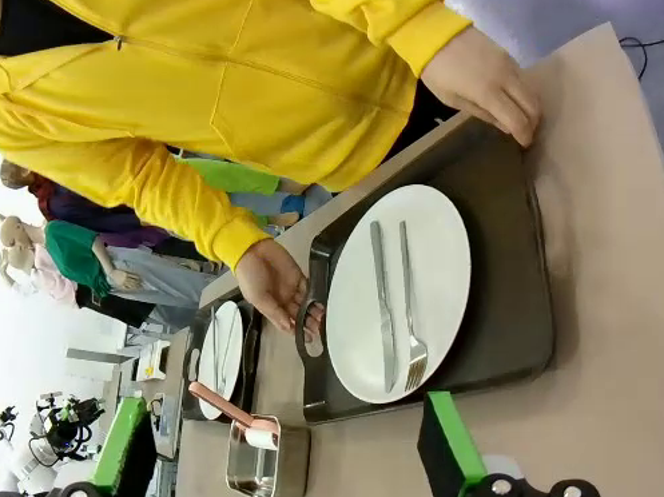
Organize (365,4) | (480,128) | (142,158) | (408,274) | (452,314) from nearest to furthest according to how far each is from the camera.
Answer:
(365,4) → (452,314) → (480,128) → (408,274) → (142,158)

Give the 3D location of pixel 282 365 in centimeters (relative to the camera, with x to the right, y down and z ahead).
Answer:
(-8.1, 19.4, 78.7)

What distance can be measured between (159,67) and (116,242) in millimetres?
2255

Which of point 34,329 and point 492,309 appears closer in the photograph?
point 492,309

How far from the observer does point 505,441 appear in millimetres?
385

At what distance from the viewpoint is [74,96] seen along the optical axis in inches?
21.24

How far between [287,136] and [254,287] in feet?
0.719

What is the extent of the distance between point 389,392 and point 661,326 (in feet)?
1.005

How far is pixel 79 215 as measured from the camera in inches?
91.44

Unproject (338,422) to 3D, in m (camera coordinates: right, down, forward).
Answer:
(0.011, 0.227, 0.607)

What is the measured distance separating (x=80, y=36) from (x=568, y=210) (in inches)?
22.56

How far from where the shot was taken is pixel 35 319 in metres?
3.743

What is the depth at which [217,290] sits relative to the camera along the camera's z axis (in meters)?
1.214

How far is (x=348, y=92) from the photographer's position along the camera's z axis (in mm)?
665

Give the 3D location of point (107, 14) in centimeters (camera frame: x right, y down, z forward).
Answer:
(-25.7, -28.1, 48.2)

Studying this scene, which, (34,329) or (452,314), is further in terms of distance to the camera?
(34,329)

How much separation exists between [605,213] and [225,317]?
83.3 centimetres

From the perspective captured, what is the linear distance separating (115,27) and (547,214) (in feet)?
1.683

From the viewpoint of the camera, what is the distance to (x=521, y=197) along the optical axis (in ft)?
1.466

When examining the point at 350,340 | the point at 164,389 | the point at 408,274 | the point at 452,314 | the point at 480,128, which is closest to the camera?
the point at 452,314

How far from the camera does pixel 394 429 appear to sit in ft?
1.682

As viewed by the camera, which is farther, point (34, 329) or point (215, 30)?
point (34, 329)

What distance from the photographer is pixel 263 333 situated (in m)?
0.885
